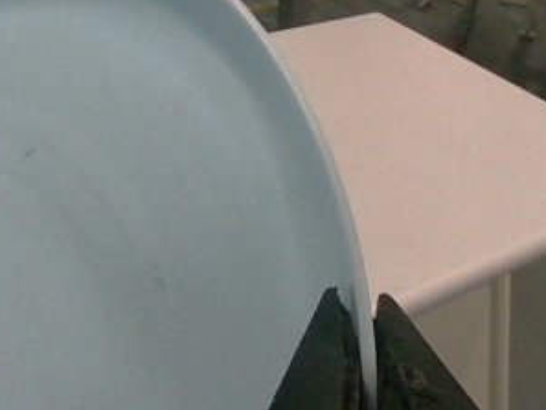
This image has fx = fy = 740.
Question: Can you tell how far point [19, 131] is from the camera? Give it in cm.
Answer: 13.9

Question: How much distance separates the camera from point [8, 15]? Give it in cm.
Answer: 14.2

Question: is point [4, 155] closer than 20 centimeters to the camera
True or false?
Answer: True

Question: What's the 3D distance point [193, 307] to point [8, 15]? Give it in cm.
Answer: 7.0

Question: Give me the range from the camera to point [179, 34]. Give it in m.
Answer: 0.123

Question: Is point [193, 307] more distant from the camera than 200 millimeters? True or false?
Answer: False

